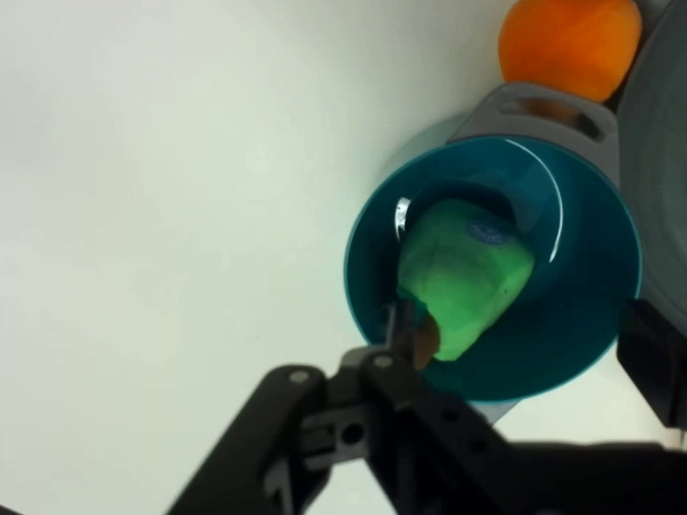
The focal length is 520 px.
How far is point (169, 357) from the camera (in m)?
0.323
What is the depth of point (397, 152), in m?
0.272
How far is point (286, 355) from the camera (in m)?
0.322
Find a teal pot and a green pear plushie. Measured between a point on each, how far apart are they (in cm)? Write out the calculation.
Teal pot: at (574, 336), depth ~ 23.7 cm
Green pear plushie: at (466, 276), depth ~ 22.1 cm
Offset in the image plane ~ 5.7 cm
Depth offset = 23.7 - 22.1 = 1.6 cm
Distance = sqrt(offset in the image plane**2 + depth offset**2) = sqrt(5.7**2 + 1.6**2) = 5.9 cm
